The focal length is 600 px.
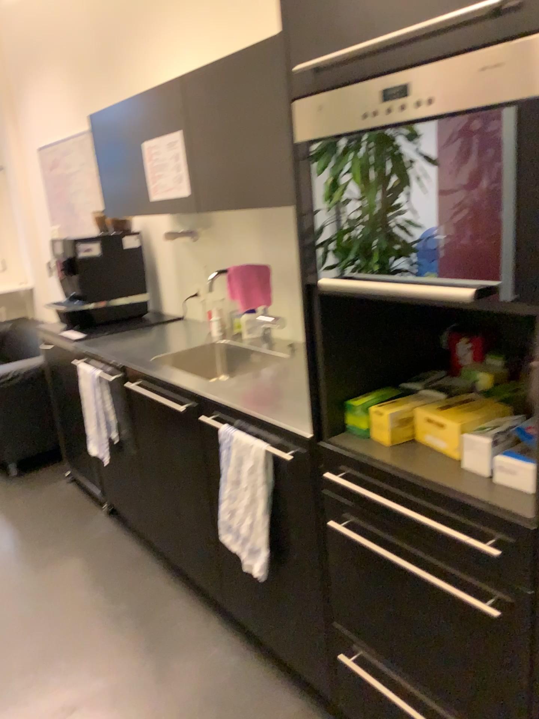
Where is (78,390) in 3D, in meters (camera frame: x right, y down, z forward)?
(-0.84, 0.17, 2.65)

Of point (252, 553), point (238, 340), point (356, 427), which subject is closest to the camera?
point (356, 427)

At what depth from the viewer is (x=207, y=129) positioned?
1983mm

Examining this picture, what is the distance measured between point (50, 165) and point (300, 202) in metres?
3.07

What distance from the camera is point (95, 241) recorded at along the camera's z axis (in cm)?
299

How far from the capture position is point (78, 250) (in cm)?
295

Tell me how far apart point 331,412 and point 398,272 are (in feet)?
1.40

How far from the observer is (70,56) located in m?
3.66

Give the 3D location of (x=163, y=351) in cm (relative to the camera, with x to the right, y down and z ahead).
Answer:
(-43, 0, 244)

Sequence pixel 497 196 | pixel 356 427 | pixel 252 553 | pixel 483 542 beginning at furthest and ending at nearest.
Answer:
pixel 252 553 → pixel 356 427 → pixel 483 542 → pixel 497 196

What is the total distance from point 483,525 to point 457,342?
0.60m

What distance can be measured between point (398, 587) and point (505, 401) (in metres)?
0.48

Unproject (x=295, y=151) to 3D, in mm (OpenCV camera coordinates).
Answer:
(73, -551, 1642)

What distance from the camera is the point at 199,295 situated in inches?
118

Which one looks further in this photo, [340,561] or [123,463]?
[123,463]

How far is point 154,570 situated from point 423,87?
2116 millimetres

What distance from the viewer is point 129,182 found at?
2.50 m

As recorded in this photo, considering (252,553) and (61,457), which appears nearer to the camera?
(252,553)

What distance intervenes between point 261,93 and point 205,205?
0.46 meters

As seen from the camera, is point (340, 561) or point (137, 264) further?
point (137, 264)

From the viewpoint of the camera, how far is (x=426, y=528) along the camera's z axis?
1.24 metres

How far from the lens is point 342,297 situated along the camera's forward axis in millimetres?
1360

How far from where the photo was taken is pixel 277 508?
169cm
